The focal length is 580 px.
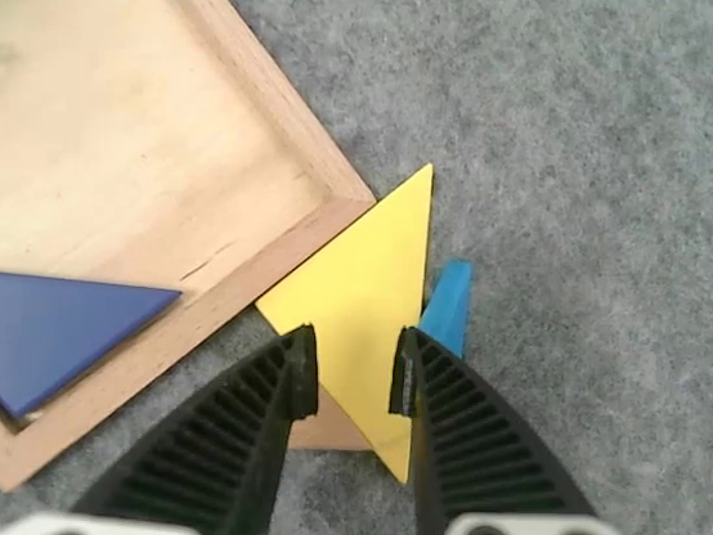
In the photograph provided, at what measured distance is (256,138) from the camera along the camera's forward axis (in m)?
0.172

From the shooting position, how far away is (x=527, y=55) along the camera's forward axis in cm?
20.5

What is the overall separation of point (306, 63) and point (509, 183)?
0.256 feet

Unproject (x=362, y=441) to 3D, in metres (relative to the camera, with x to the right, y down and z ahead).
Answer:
(0.002, 0.050, 0.169)

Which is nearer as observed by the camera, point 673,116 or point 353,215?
point 353,215

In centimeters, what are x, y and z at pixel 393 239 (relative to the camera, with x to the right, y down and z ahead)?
(1.1, -0.8, 17.5)

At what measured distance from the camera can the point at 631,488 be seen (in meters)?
0.197

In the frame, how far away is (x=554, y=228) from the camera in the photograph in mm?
201

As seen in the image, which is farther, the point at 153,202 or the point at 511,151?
the point at 511,151

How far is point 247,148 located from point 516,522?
0.128 m

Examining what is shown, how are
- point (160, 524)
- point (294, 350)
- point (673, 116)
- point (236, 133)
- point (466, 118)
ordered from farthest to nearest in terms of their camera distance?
point (673, 116)
point (466, 118)
point (236, 133)
point (294, 350)
point (160, 524)

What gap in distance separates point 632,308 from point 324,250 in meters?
0.115

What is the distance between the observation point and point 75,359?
0.146 metres

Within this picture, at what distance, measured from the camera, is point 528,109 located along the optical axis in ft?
0.666

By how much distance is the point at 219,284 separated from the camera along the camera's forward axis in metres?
0.160

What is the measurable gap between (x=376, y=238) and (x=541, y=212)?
0.064 meters

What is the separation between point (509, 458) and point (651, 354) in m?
0.138

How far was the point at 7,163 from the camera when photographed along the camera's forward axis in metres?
0.153

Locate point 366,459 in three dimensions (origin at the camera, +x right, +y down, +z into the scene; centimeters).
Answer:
(0.3, 5.7, 17.3)

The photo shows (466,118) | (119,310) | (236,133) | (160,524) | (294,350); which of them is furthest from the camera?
(466,118)

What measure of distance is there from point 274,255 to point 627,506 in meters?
0.145

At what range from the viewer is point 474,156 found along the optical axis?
194 mm

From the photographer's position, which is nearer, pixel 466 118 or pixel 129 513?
pixel 129 513
